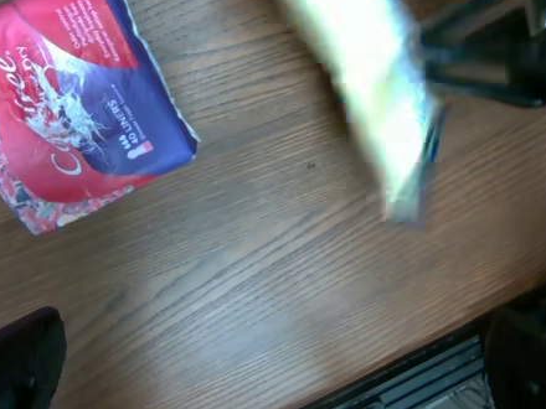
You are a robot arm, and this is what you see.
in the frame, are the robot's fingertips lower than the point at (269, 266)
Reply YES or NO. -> YES.
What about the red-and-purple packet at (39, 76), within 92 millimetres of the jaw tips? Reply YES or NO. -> NO.
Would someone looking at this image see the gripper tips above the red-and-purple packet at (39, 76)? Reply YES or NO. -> NO.
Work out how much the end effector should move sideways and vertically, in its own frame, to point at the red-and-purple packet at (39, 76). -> 131 millimetres left; 29 millimetres up.
